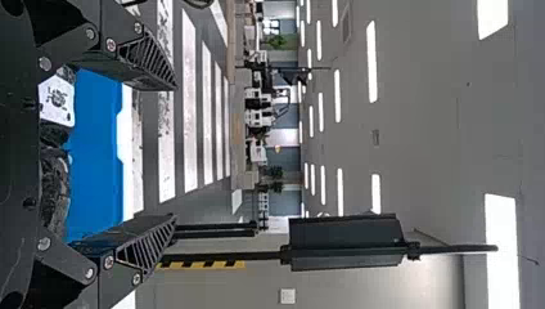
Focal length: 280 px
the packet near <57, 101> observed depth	0.41 m
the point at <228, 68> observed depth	6.50 m
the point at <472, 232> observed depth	2.27 m
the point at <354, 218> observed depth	1.79 m
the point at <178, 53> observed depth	3.12 m
